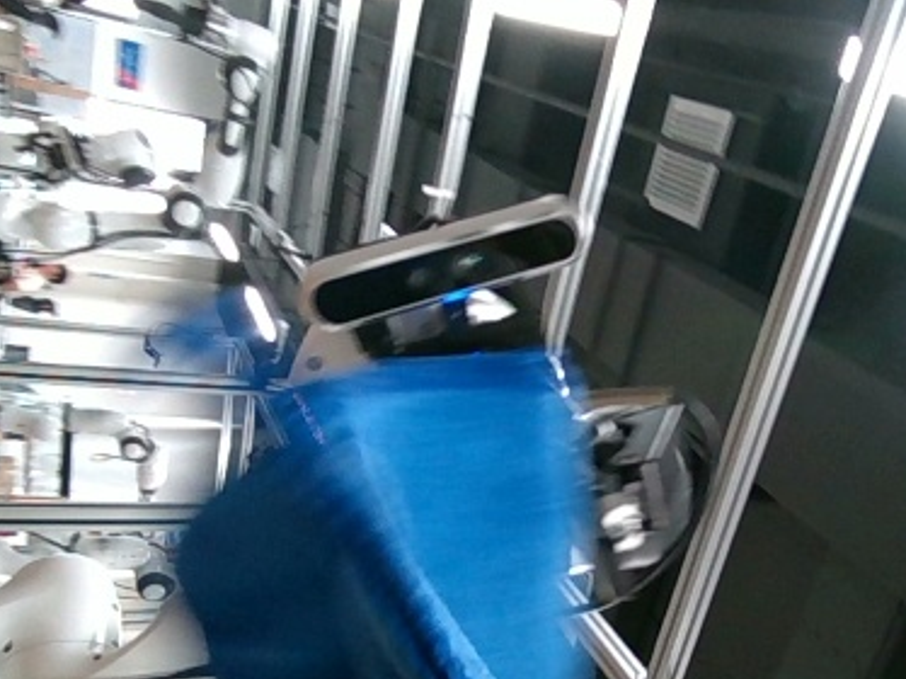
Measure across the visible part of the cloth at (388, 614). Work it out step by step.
Physical size ≈ 6.4 cm
Opposite edges: (199, 619), (565, 611)
Apparent size = sqrt((565 - 199)^2 + (619 - 611)^2) = 366 px
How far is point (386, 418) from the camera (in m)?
0.16
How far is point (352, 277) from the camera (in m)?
0.33
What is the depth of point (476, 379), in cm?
17.3
